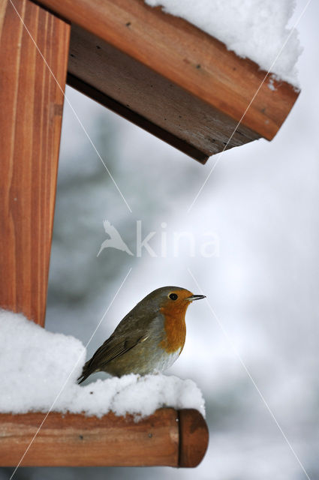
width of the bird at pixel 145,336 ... 5.9 cm
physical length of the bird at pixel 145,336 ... 13.6 cm
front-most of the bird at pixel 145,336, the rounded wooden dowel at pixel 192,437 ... The rounded wooden dowel
